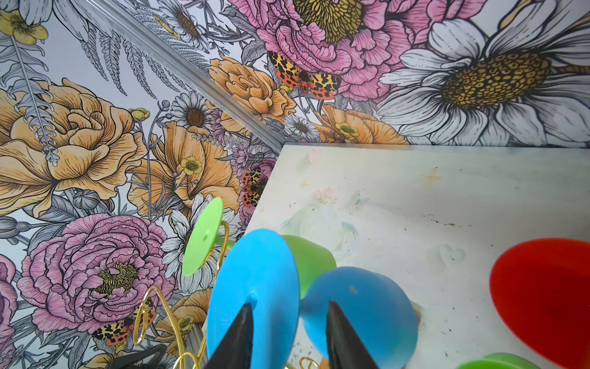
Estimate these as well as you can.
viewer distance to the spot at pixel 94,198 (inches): 21.5
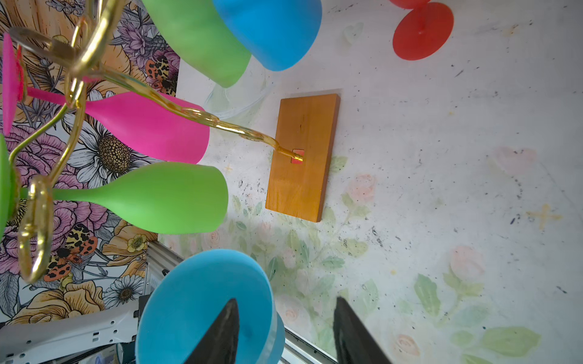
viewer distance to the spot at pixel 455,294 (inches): 10.6
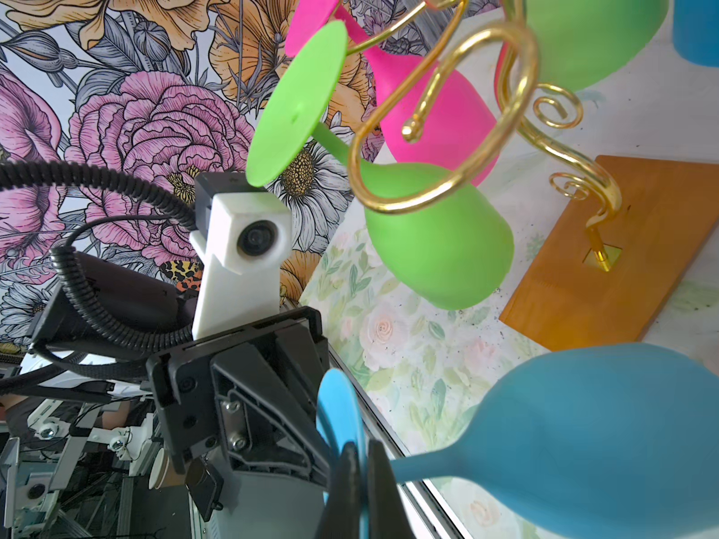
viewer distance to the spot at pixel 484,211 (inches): 7.7
